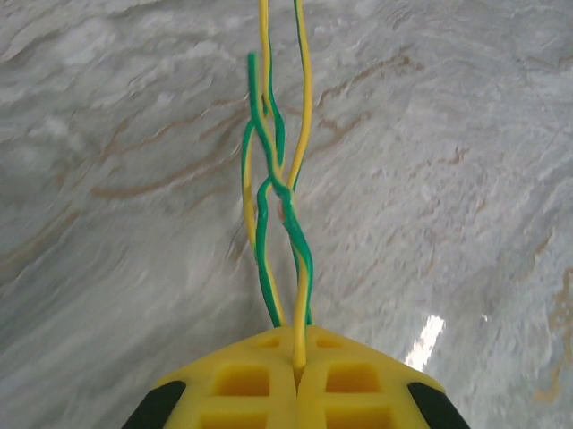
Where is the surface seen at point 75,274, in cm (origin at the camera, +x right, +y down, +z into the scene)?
(-6.4, 1.8, 10.3)

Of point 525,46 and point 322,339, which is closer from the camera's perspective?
point 322,339

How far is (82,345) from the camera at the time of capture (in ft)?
0.321

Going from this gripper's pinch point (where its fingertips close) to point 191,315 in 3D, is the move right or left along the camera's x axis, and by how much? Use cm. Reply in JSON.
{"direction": "left", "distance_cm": 3.1}

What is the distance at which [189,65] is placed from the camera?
0.438 ft

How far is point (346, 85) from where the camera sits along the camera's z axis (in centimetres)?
14.3

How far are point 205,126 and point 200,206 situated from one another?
0.031 meters

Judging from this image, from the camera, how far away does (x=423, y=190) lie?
0.133 meters

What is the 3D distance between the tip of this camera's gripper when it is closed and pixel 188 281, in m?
0.039

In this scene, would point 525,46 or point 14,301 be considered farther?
point 525,46

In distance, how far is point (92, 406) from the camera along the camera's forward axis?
94 mm

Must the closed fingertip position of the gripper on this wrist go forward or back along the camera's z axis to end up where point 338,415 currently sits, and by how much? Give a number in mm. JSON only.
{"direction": "back", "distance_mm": 35}

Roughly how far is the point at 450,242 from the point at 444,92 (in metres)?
0.068

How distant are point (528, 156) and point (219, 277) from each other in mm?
136

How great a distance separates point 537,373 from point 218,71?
15.7 centimetres

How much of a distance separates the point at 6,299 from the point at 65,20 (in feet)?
0.338

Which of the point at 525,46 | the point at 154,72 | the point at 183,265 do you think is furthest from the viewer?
the point at 525,46

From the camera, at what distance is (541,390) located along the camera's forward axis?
0.380 feet

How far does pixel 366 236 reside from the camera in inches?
4.85

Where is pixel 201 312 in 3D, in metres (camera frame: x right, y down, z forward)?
(-0.027, 0.029, 0.106)

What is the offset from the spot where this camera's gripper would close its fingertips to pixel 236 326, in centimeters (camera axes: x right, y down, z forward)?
(-1.8, -0.1, 1.4)

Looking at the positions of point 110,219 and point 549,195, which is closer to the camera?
point 110,219

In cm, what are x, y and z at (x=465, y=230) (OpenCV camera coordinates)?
(6.5, 0.6, 13.1)

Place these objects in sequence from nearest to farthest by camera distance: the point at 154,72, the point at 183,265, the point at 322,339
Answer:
the point at 322,339 < the point at 183,265 < the point at 154,72

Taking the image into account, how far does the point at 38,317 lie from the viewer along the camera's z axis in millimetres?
98

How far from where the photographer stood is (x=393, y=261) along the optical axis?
4.80 inches

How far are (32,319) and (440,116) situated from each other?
161mm
